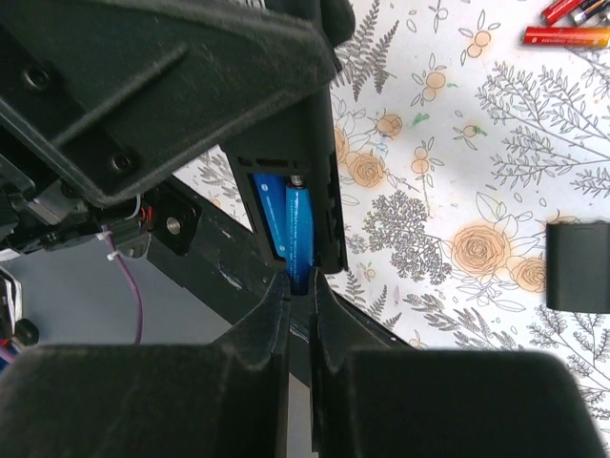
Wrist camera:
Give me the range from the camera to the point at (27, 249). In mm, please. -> 331
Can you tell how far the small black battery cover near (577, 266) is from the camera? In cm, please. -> 24.9
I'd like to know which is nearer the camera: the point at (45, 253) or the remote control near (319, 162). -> remote control near (319, 162)
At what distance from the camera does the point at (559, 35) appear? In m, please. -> 0.217
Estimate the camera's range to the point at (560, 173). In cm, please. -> 24.4
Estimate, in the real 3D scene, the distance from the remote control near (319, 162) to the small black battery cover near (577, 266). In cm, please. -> 22.7
